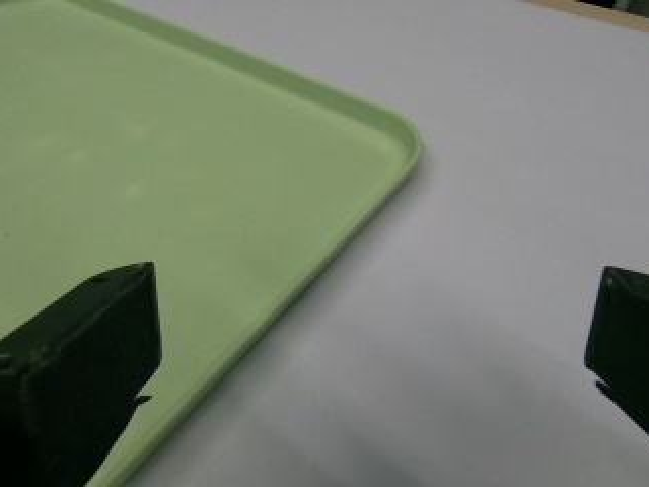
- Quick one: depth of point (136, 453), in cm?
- about 13.3 cm
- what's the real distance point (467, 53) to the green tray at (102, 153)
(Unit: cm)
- about 25.3 cm
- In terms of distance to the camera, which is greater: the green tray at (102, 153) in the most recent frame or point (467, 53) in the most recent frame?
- point (467, 53) in the most recent frame
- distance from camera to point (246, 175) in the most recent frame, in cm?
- about 22.4 cm
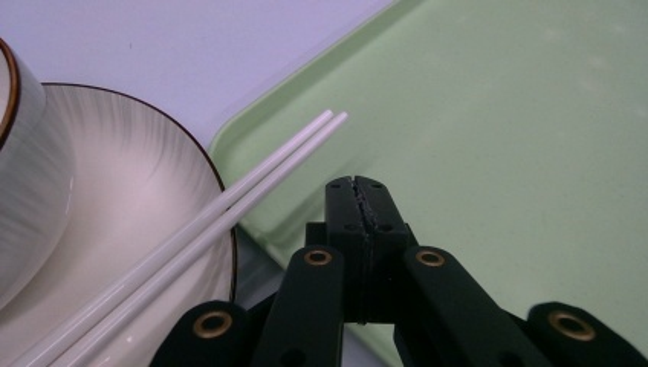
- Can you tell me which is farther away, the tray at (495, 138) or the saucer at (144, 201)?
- the tray
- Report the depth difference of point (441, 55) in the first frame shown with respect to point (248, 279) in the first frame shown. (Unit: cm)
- about 13.0 cm
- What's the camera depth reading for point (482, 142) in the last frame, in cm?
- about 17.7 cm
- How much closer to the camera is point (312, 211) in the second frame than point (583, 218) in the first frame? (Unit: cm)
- 6.0 cm
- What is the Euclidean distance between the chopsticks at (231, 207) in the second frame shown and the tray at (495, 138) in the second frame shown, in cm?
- about 14.3 cm
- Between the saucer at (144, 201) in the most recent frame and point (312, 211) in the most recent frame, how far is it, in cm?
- about 7.5 cm
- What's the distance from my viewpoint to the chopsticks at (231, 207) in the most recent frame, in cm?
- about 12.8 cm
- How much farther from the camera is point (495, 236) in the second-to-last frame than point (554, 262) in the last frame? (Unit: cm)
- 5.9 cm
